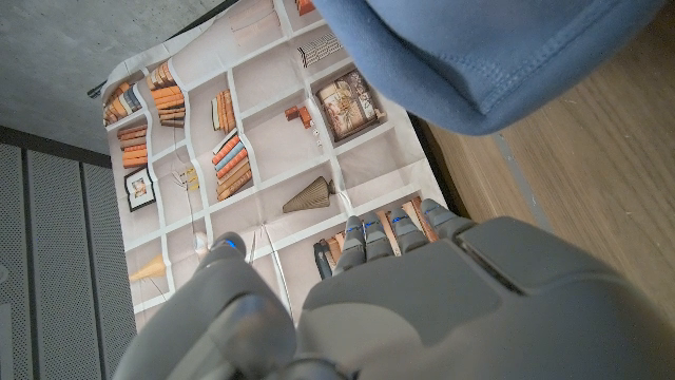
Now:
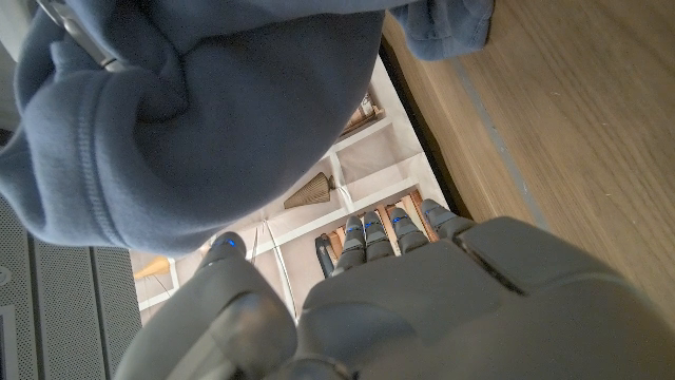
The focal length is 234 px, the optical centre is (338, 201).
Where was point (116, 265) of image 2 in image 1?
[113, 266]
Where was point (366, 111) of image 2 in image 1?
[368, 114]
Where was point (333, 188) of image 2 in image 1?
[333, 193]
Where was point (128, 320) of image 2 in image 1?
[124, 322]
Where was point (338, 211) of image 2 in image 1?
[337, 217]
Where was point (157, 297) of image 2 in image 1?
[152, 300]
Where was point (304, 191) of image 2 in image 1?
[303, 195]
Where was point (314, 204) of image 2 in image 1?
[314, 209]
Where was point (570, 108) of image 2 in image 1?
[586, 117]
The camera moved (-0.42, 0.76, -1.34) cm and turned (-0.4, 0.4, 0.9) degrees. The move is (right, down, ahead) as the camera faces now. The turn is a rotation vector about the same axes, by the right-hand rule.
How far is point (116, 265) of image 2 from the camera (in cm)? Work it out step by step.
In image 1: (113, 266)
Lens distortion: small
With the camera's turn undone = (113, 266) rotated by (0.4, -0.4, -0.9) degrees = (111, 268)
Parallax in x = 111 − 116 = -5 px, too small to triangulate
Estimated depth ≈ 119.1 cm
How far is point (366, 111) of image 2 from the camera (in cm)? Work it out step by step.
In image 1: (368, 114)
Lens distortion: small, but non-square pixels can throw off triangulation
Estimated depth ≈ 56.6 cm
